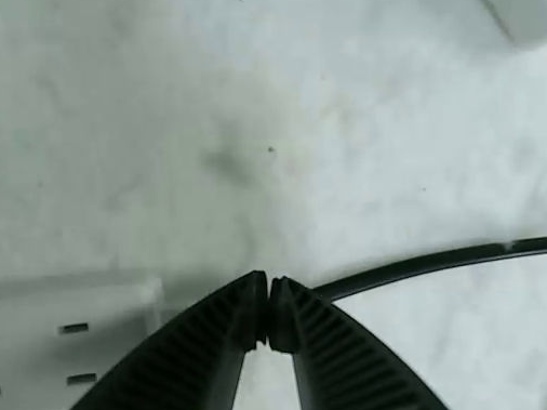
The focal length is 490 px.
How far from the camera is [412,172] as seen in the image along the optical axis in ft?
0.43

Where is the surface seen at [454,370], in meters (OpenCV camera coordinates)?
(0.051, 0.047, 0.133)

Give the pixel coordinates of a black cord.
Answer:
[461, 256]

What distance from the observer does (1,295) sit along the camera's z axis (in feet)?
0.42

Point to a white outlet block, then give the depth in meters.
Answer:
(44, 340), 0.128 meters

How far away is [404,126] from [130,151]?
7.3 cm

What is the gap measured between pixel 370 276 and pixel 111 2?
97 mm

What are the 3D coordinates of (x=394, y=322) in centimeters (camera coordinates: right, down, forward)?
(3.3, 3.3, 13.2)

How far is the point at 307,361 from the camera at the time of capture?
9.8 centimetres

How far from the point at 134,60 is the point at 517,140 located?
104mm

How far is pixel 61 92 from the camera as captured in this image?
0.13 metres

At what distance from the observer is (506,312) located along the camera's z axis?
0.438ft

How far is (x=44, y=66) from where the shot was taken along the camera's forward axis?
0.13m

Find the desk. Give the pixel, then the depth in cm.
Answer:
(159,96), 12.8 cm

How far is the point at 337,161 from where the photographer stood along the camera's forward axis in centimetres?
13.1

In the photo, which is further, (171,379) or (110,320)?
(110,320)

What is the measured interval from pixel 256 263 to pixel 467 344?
2.51 inches

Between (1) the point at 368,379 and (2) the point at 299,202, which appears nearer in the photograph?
(1) the point at 368,379

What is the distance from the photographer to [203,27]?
0.13 meters

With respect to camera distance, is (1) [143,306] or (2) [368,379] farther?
(1) [143,306]
